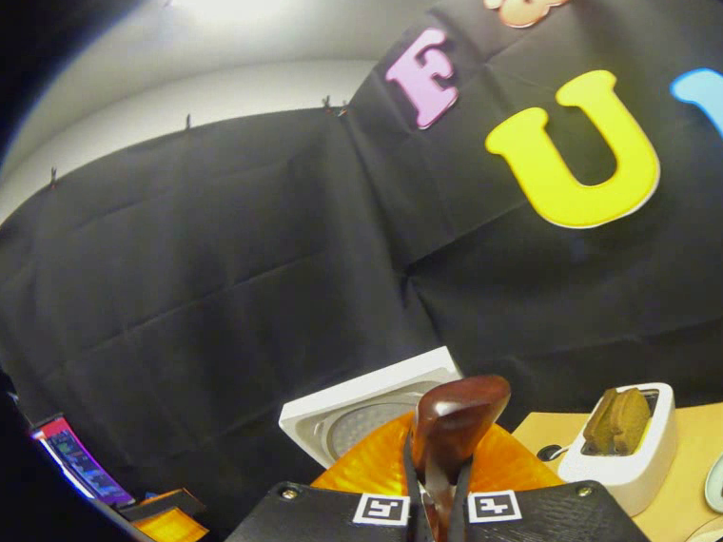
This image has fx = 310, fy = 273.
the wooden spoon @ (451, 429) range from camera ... 0.07 meters
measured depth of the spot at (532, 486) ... 0.06 meters
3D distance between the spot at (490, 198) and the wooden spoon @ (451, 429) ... 0.61 meters
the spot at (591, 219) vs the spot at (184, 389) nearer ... the spot at (591, 219)
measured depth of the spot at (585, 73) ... 0.32 meters
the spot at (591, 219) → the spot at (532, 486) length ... 0.52 meters
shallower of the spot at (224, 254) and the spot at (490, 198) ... the spot at (490, 198)
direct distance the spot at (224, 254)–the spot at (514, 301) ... 0.82 meters
